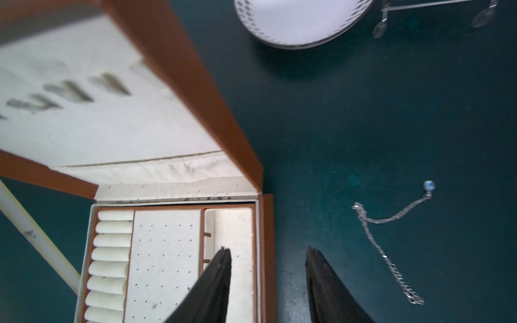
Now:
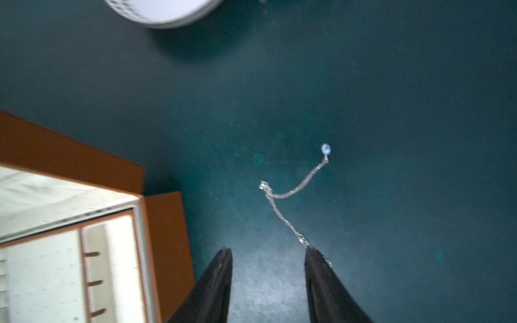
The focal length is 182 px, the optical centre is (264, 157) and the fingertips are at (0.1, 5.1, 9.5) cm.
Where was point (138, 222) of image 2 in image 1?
[257, 216]
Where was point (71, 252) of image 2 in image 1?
[191, 228]
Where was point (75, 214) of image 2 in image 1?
[198, 196]
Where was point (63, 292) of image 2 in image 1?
[180, 262]
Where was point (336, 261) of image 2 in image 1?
[429, 302]
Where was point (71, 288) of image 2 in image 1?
[188, 260]
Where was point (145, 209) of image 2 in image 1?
[262, 205]
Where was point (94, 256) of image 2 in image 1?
[208, 236]
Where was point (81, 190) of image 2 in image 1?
[208, 177]
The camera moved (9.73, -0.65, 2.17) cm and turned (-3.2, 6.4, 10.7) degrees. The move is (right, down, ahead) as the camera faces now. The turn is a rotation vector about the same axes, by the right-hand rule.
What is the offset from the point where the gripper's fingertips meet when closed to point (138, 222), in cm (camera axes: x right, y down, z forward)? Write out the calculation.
Match in image 1: (257, 216)
Lens distortion: small
Corrected for the turn = (257, 216) rotated by (3.2, -6.4, -10.7) degrees = (247, 208)
Parallax in x = 247 - 138 = 109 px
Pixels from centre = 247 - 264 = -17 px
Depth = (focal length · move right - pixels from centre · move ahead) / parallax = (182 · 9.73 - (-17) · 2.17) / 109 = (1770.86 - (-36.89)) / 109 = 1807.75 / 109 = 16.6 cm
Right of the camera ≈ -11.6 cm
Down from the camera ≈ 5.6 cm
From the fingertips = (right, down, depth) - fingertips = (-11.6, 5.6, 16.6) - (0.1, 5.1, 9.5) = (-11.7, 0.5, 7.1) cm
Between the fingers? no
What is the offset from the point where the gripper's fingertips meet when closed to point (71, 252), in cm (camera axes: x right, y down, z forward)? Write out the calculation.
Match in image 1: (191, 228)
Lens distortion: small
Corrected for the turn = (191, 228) rotated by (3.2, -6.4, -10.7) degrees = (183, 234)
Parallax in x = 183 - 71 = 112 px
Pixels from centre = 183 - 264 = -81 px
Depth = (focal length · move right - pixels from centre · move ahead) / parallax = (182 · 9.73 - (-81) · 2.17) / 112 = (1770.86 - (-175.77)) / 112 = 1946.63 / 112 = 17.4 cm
Right of the camera ≈ -18.6 cm
Down from the camera ≈ 8.6 cm
From the fingertips = (right, down, depth) - fingertips = (-18.6, 8.6, 17.4) - (0.1, 5.1, 9.5) = (-18.7, 3.5, 7.9) cm
Between the fingers? no
